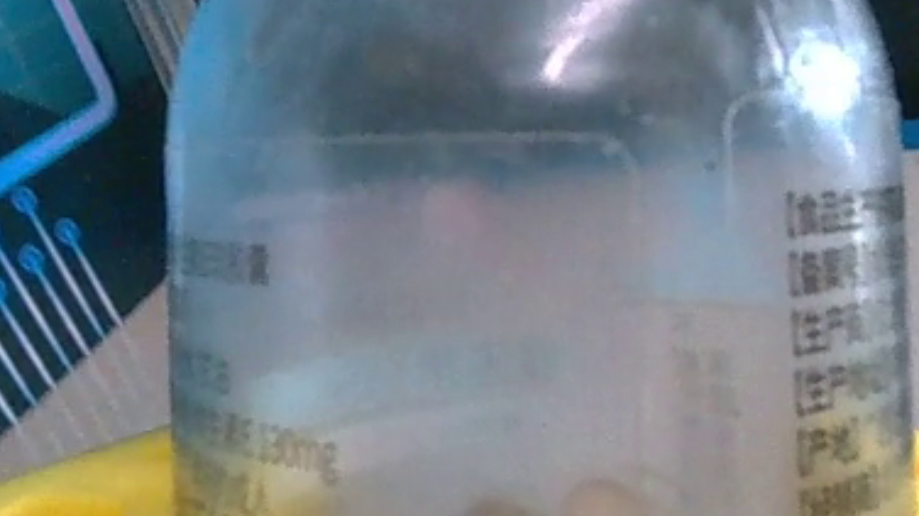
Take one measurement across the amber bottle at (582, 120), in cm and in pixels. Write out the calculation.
Real size ≈ 4.8 cm
Opposite edges: (169, 126), (897, 117)
Size in pixels = √((897 − 169)² + (126 − 117)²) = 728 px
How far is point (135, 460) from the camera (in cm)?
7.8
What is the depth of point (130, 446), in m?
0.08
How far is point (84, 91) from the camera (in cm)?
74.4
